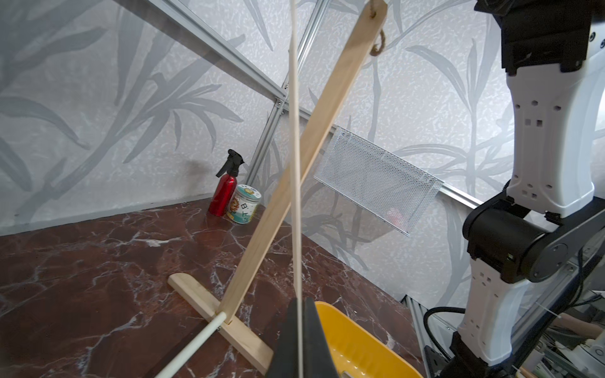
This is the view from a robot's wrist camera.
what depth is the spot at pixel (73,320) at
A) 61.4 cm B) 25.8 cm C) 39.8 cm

B

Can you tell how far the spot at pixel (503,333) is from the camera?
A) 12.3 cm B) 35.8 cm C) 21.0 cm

B

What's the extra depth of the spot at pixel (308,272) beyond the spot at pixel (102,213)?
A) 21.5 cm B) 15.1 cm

B

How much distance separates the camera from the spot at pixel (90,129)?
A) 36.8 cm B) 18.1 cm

A

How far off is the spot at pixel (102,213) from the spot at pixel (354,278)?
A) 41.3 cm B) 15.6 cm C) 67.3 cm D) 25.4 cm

C

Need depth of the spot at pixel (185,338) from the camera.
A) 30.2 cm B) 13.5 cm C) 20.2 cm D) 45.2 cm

A

